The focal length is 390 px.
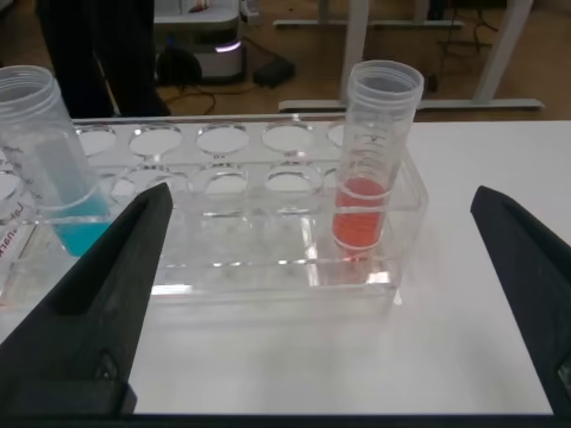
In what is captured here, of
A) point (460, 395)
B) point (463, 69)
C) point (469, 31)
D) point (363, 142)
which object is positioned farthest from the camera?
point (469, 31)

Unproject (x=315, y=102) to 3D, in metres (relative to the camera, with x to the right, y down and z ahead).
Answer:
(0.131, -0.479, 1.652)

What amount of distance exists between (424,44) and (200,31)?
1.284 meters

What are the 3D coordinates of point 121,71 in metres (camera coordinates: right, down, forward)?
(-0.466, -0.405, 1.095)

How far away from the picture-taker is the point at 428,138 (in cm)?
32.7

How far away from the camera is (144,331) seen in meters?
0.207

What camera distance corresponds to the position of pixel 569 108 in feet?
5.591

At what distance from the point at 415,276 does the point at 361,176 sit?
0.299 ft

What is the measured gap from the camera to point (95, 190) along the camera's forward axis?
18.5 cm

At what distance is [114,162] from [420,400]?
0.640 feet

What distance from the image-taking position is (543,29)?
2346 millimetres

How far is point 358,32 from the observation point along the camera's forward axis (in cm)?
142.1

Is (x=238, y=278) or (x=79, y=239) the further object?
(x=238, y=278)

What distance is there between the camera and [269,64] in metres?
1.848

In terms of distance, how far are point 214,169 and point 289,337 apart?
97mm

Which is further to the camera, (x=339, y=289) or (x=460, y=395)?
(x=339, y=289)

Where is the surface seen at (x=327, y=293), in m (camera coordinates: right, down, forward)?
(0.025, 0.046, 0.224)

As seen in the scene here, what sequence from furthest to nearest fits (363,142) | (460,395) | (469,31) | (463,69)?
(469,31), (463,69), (460,395), (363,142)

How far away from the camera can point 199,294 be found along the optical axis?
0.223 metres

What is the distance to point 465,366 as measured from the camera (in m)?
0.194

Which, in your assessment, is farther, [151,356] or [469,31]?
[469,31]

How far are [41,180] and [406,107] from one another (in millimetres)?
156

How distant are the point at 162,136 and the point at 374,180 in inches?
4.66
